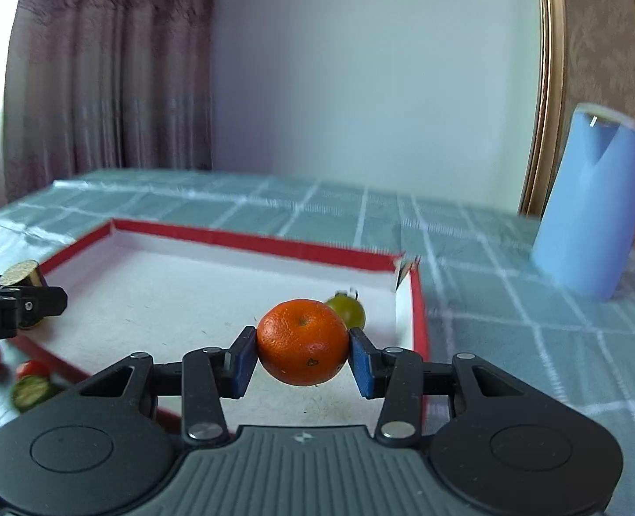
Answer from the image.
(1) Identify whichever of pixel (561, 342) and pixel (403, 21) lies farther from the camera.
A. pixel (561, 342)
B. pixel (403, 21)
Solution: B.
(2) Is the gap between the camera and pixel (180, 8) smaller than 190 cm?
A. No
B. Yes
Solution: B.
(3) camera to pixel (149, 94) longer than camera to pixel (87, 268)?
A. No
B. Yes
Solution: B.
